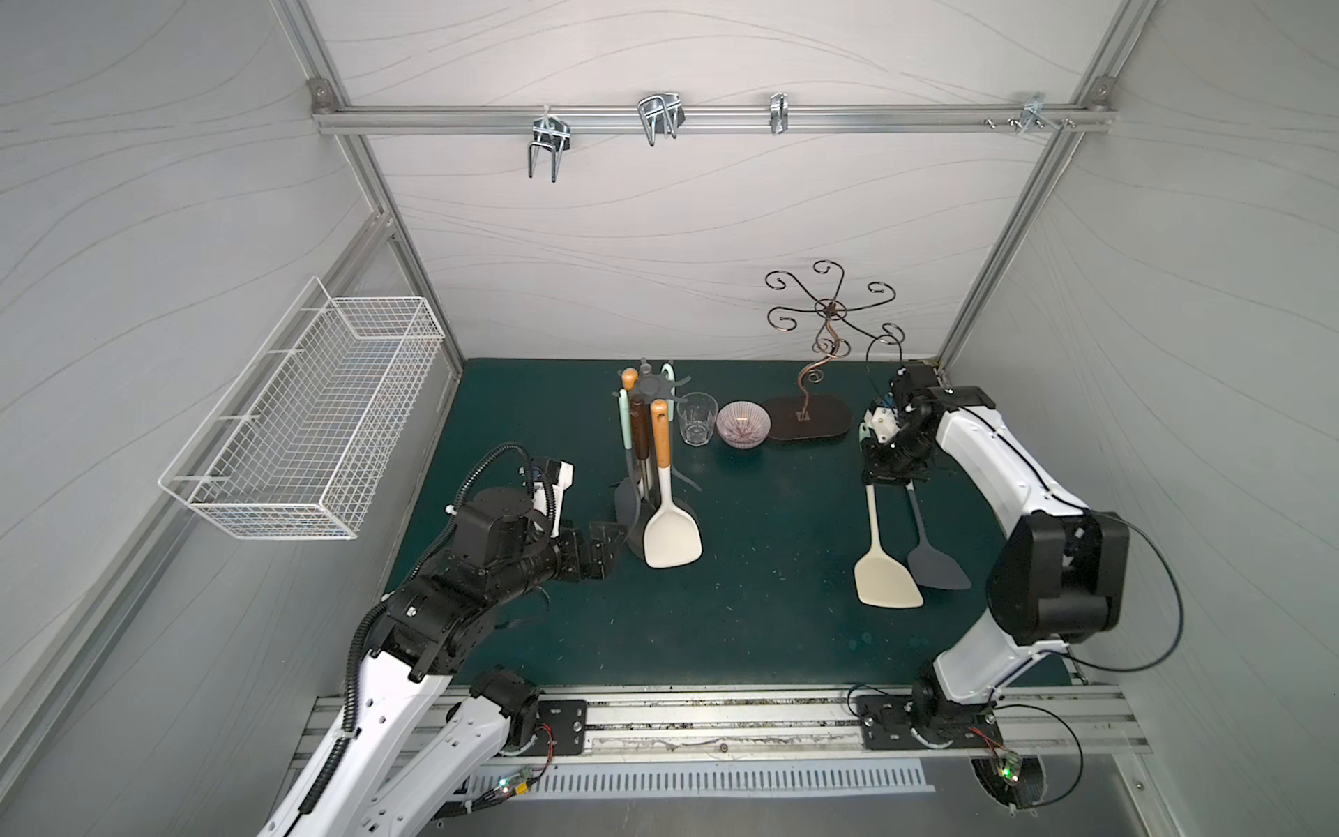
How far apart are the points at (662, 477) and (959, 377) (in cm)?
88.2
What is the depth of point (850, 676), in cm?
81.2
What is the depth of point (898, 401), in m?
0.752
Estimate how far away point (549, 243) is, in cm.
103.1
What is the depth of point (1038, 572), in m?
0.465
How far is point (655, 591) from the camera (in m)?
0.894
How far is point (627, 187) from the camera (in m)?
0.946
